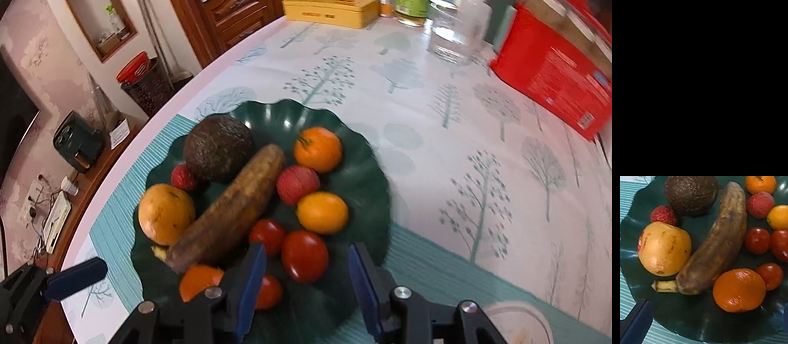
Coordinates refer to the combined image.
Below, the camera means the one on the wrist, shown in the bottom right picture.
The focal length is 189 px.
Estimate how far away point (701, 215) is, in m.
0.227
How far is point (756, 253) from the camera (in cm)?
19.6
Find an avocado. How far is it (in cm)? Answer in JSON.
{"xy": [691, 188], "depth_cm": 18.1}
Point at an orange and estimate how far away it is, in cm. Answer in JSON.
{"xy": [760, 180], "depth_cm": 21.6}
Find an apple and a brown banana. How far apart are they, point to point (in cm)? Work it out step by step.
Apple: pixel (663, 248), depth ≈ 15.7 cm
Brown banana: pixel (717, 240), depth ≈ 17.6 cm
Difference in the image plane ≈ 4.7 cm
Depth difference = 17.6 − 15.7 = 1.9 cm
Total distance = √(difference in the image plane² + depth difference²) = √(4.7² + 1.9²) = 5.1 cm
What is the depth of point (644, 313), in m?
0.096
